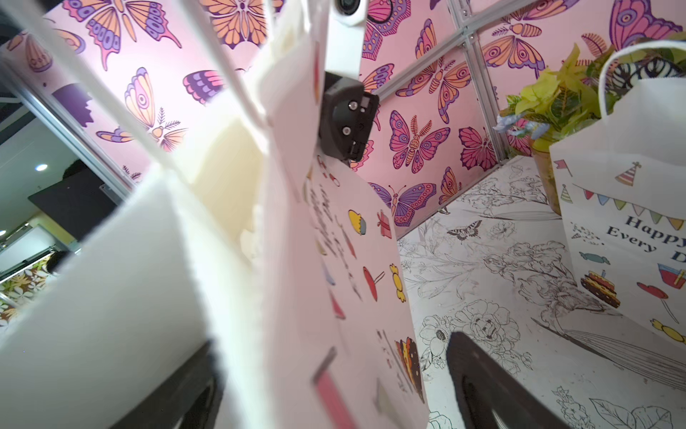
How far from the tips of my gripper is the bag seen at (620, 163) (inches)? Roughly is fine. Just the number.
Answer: 13
